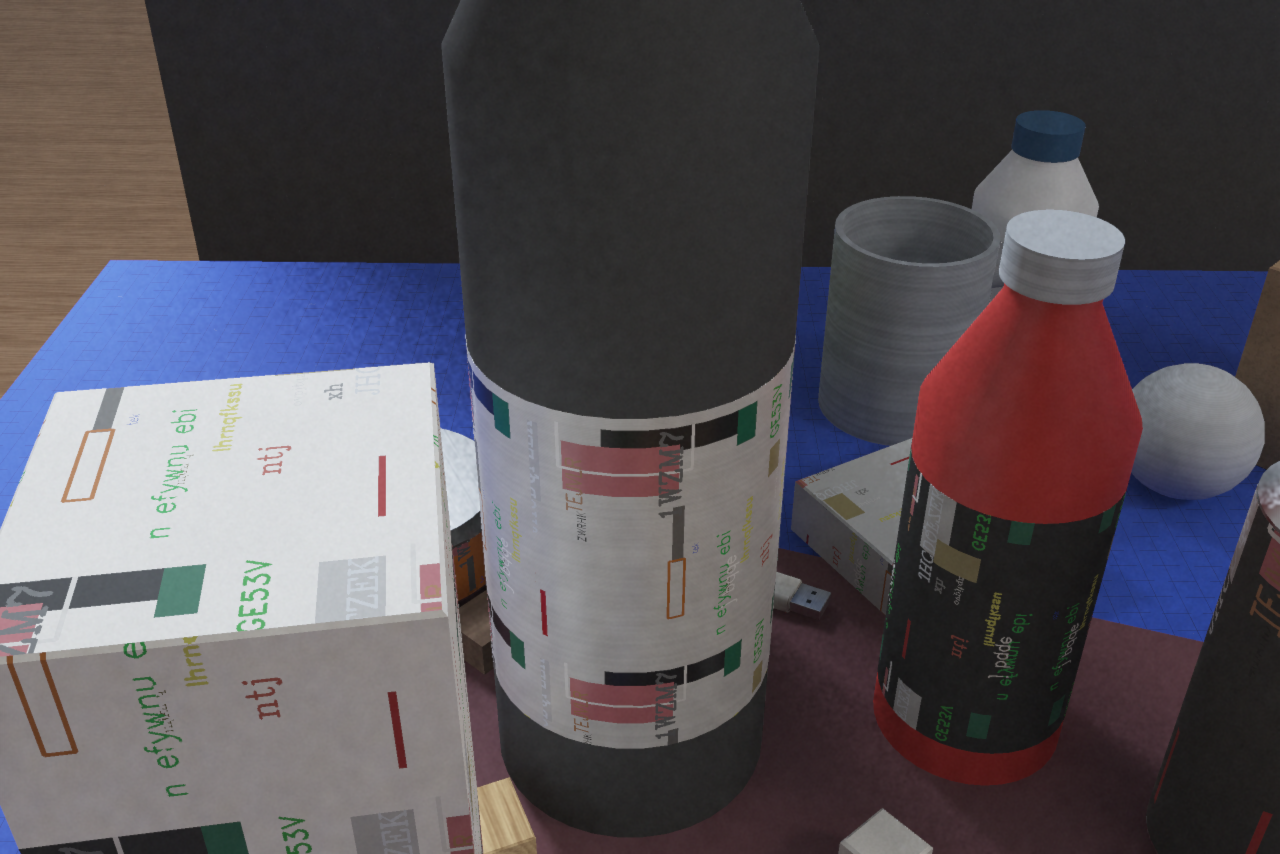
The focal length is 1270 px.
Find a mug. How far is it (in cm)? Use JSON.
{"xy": [899, 306], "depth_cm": 53.3}
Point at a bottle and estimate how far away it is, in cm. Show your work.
Position in the image: (1009, 511)
Edge pixels: (908, 468), (1117, 523)
Size in pixels = sqrt((1117 - 908)**2 + (523 - 468)**2) = 216 px
Actual size ~ 6.0 cm
Distance = focal length * actual size / size in pixels = 1270 * 6.0 / 216 = 35.3 cm
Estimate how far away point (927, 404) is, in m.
0.362
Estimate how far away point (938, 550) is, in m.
0.371
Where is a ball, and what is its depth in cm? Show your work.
Position in the image: (1196, 431)
Edge pixels: (1197, 499), (1199, 364)
Size in pixels = sqrt((1199 - 1197)**2 + (499 - 364)**2) = 135 px
Actual size ~ 5.5 cm
Distance = focal length * actual size / size in pixels = 1270 * 5.5 / 135 = 51.7 cm
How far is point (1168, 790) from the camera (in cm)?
37.4
